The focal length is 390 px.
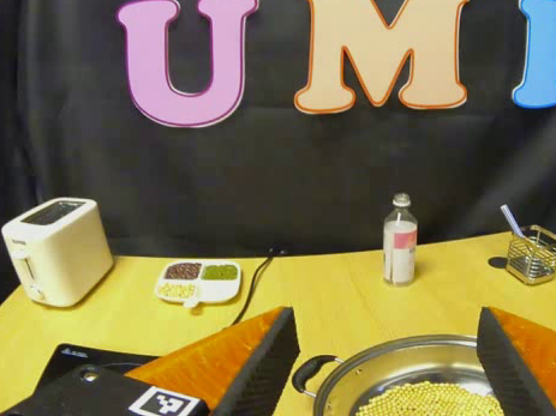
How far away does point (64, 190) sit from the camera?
0.844 metres

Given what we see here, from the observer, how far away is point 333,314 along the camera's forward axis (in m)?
0.582

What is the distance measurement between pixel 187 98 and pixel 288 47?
0.226 meters

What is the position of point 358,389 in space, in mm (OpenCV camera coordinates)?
(70, 227, 372)

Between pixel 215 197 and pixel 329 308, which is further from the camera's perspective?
pixel 215 197

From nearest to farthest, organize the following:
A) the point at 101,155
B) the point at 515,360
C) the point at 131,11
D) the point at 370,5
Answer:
the point at 515,360
the point at 370,5
the point at 131,11
the point at 101,155

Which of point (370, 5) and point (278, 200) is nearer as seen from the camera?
point (370, 5)

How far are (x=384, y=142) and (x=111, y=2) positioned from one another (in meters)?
0.687

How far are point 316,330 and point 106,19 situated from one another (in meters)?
0.792

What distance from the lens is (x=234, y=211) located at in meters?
0.797

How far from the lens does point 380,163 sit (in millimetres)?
722

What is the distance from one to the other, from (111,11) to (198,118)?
13.81 inches

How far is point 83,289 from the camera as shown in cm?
64.3

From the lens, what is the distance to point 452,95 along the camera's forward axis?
641mm

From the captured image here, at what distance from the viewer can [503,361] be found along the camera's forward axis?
0.357ft

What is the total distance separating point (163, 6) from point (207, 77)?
7.87 inches

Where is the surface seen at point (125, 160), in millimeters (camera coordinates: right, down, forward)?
(-337, -101, 788)

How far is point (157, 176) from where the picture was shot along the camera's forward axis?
79.0cm

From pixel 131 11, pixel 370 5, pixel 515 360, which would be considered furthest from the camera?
pixel 131 11

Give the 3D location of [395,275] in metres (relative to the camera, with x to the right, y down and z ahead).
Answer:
(0.196, 0.137, 0.637)

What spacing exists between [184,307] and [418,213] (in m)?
0.502

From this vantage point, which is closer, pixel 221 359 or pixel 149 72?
pixel 221 359

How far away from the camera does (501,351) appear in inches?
4.47
